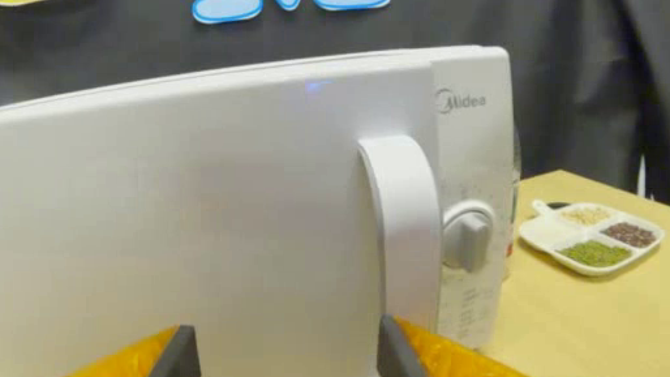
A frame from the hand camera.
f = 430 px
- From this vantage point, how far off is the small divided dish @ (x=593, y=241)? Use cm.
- 44.8 centimetres
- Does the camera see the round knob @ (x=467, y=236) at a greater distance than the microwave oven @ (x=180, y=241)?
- yes
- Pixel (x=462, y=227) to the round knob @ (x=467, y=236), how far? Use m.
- 0.007 metres
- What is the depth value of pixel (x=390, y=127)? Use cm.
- 17.5 centimetres
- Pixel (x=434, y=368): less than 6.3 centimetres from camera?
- no
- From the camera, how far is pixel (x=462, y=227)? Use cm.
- 24.2 centimetres
